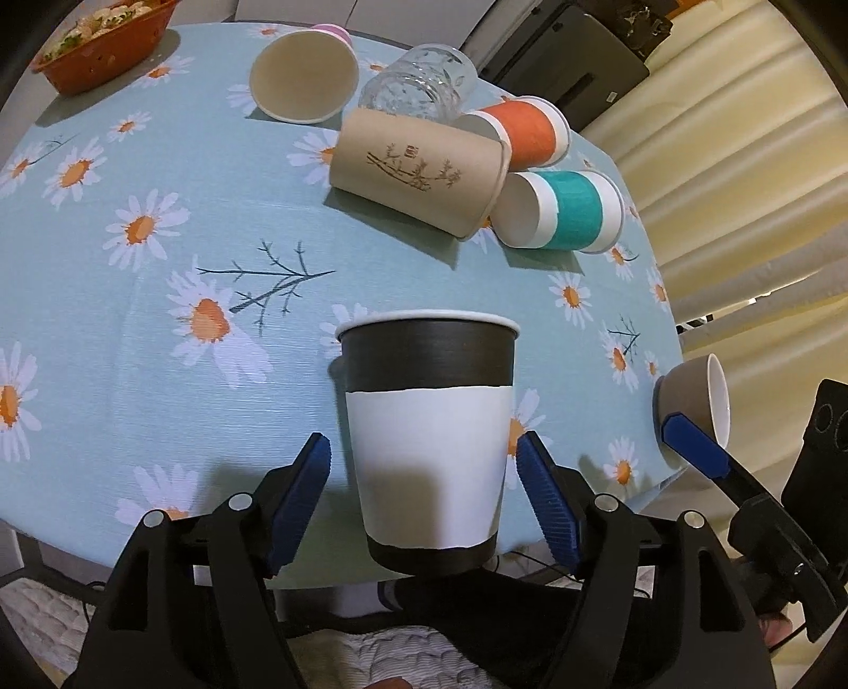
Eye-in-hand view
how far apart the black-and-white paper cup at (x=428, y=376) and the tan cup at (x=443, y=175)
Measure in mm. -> ~110 millimeters.
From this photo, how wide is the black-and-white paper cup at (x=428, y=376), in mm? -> ~57 millimeters.
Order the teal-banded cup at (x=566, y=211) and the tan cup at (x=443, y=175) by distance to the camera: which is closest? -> The tan cup.
